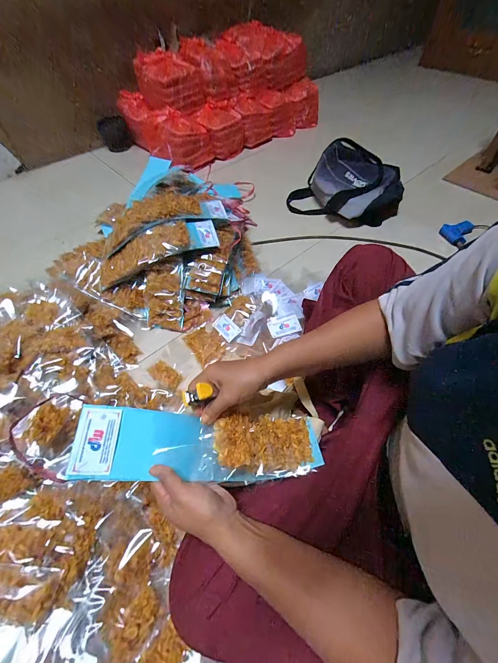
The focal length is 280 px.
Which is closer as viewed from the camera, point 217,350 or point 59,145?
point 217,350

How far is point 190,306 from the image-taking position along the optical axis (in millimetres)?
686

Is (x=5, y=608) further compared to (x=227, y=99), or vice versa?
(x=227, y=99)

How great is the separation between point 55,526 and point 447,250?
120.2 centimetres

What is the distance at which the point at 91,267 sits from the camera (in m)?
0.698

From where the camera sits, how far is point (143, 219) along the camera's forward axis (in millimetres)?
617

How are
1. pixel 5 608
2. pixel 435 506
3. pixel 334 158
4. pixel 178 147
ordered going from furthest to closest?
pixel 178 147 > pixel 334 158 > pixel 5 608 > pixel 435 506

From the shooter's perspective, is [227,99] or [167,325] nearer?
[167,325]

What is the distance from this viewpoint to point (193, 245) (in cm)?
61.6

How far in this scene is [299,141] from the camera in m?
1.339

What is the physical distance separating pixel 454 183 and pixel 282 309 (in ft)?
3.064

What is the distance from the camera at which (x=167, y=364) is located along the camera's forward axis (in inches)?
24.28

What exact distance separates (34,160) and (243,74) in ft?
2.975

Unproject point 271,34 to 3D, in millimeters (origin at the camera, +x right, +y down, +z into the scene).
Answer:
(91, -1184, 1104)

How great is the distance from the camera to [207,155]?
1082 millimetres

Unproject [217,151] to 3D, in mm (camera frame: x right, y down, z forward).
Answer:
(-126, -728, 1118)

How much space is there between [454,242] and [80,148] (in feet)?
4.789

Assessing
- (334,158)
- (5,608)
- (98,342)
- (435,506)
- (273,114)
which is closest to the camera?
(435,506)

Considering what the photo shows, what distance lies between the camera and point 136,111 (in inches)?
42.59

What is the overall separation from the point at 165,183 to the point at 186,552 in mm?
788

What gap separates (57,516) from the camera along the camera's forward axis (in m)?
0.386

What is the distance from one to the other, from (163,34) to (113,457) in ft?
5.203

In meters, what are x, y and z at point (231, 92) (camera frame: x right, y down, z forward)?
(-0.068, -0.906, 1.048)
